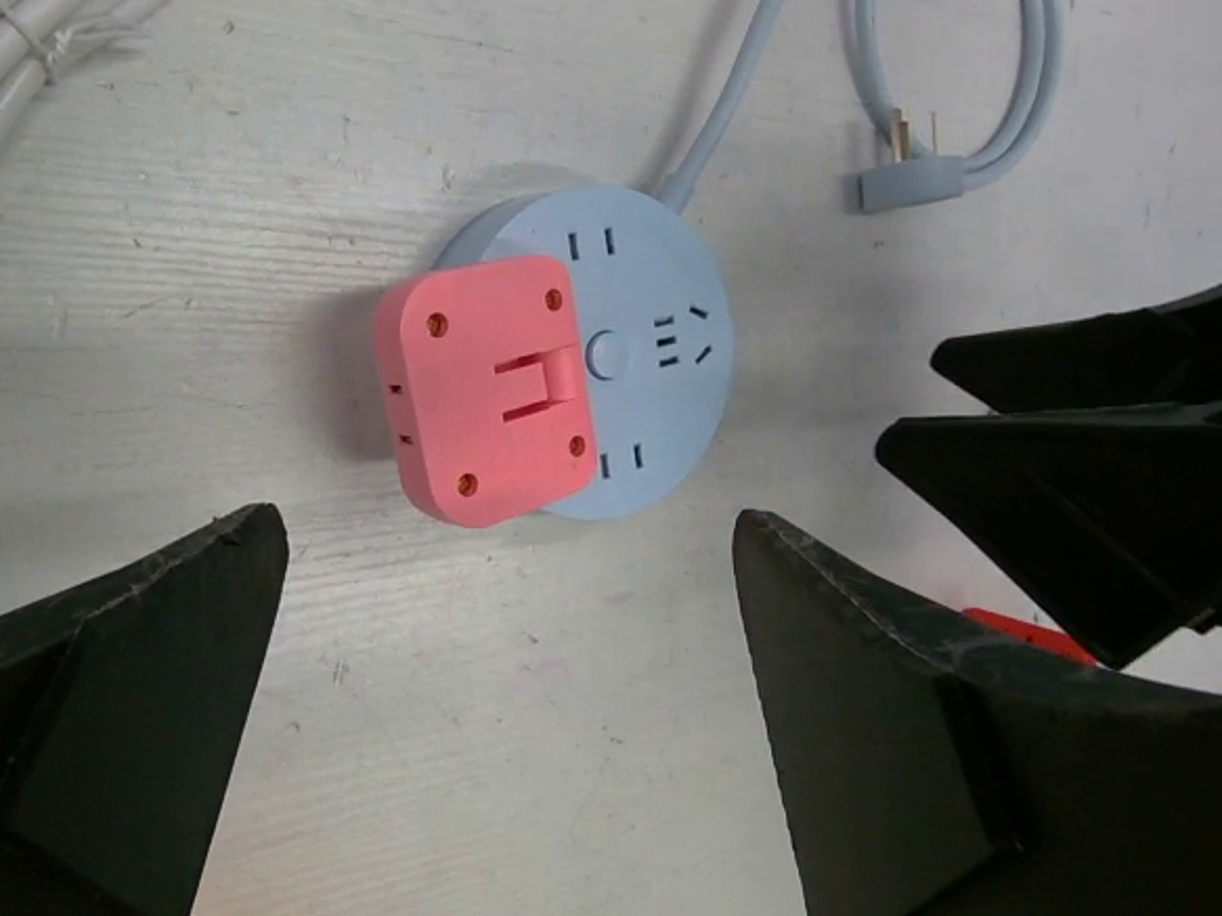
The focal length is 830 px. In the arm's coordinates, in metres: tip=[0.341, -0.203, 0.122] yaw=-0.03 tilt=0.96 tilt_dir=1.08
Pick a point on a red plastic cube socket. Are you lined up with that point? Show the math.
Red plastic cube socket: at (478, 353)
Spot straight below the gripper: (328, 474)
Gap right in the image ≈ 0.022 m
Gap up in the image ≈ 0.034 m
Image right, in the arm's axes = (cos(yaw), sin(yaw)) = (cos(-0.03), sin(-0.03)) = (1.000, -0.030)
Image up, in the arm's axes = (-sin(yaw), cos(yaw)) = (0.030, 1.000)
Move = gap right * image right + gap up * image up = 0.022 * (1.000, -0.030) + 0.034 * (0.030, 1.000) = (0.023, 0.033) m
Goal = tip + move = (0.341, -0.203) + (0.023, 0.033) = (0.364, -0.170) m
Length of the move = sqrt(0.023^2 + 0.033^2) = 0.040 m
Lined up (within 0.02 m)? 0.040 >= 0.02, so no
